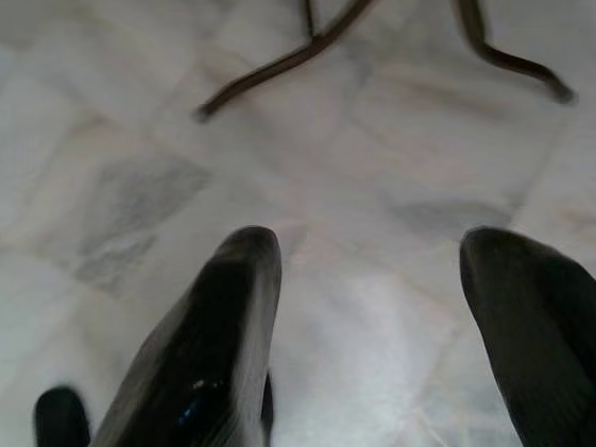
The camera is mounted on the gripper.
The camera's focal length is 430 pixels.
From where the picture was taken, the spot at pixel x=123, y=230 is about 73 cm away.
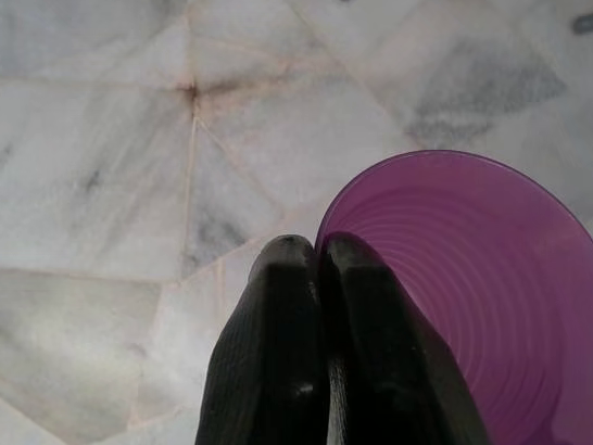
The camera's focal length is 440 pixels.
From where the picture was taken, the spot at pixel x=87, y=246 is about 70 cm away.
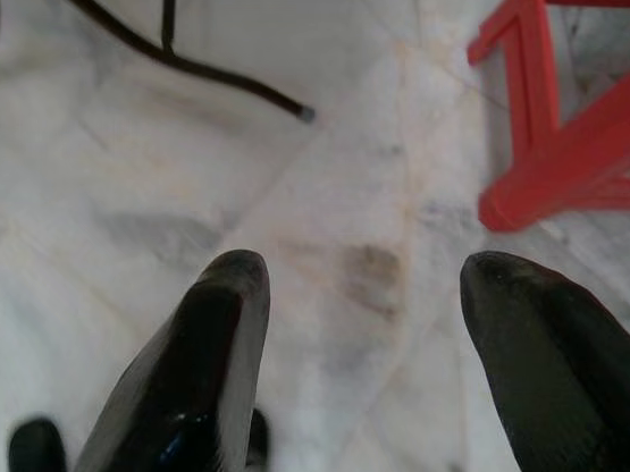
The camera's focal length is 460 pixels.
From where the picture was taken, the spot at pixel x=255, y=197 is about 72 cm away.
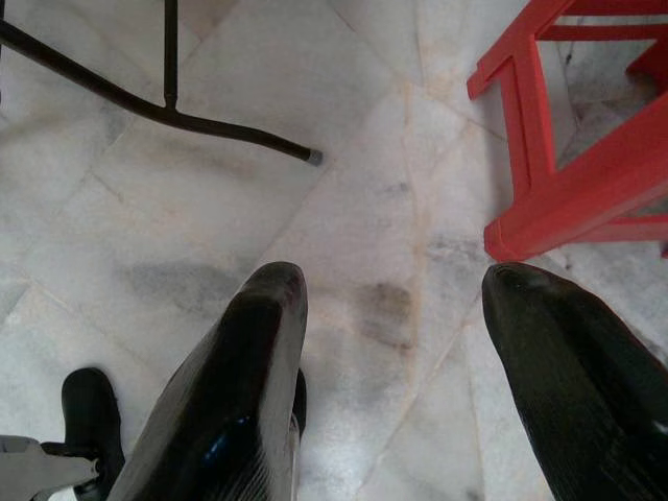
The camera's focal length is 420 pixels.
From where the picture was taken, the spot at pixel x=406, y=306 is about 68 cm away.
